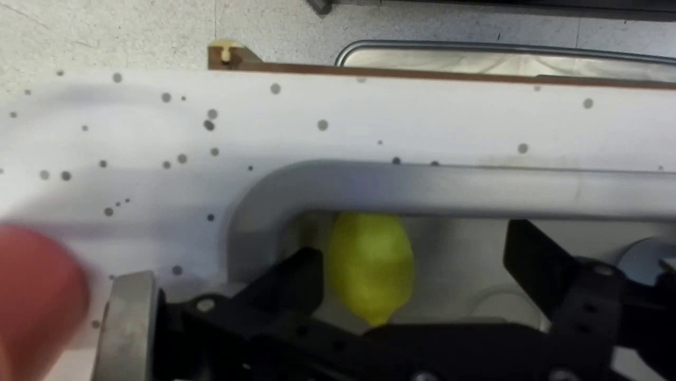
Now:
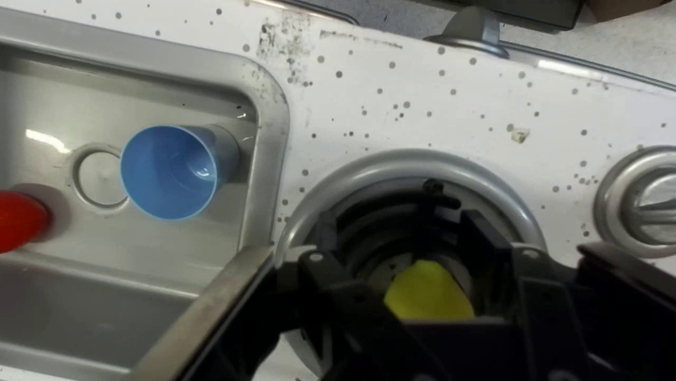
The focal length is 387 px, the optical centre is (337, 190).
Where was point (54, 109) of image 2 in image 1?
[458, 267]
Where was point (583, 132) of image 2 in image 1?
out of view
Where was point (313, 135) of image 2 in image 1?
out of view
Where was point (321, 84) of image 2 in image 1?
out of view
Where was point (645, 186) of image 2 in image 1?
out of view
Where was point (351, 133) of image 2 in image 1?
out of view
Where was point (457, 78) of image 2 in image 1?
out of view
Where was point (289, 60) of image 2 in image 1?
out of view
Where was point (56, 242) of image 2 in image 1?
out of view
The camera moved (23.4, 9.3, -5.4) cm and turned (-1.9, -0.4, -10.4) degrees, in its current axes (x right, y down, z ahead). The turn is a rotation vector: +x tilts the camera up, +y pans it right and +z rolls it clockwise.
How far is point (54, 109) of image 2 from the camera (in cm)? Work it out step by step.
In image 1: (458, 267)
Lens distortion: small
Corrected for the turn = (458, 267) rotated by (1.9, 0.4, 10.4) degrees = (445, 275)
Disparity in x = 445 - 54 = 391 px
Pixels from centre = 445 - 337 = 108 px
Depth = (focal length · move right - pixels from centre · move ahead) / disparity = (387 · 23.4 - 108 · (-5.4)) / 391 = (9055.8 - (-583.2)) / 391 = 9639 / 391 = 24.7 cm
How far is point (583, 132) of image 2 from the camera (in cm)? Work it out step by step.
In image 1: out of view, so can't triangulate
Depth by eye ≈ 17.3 cm
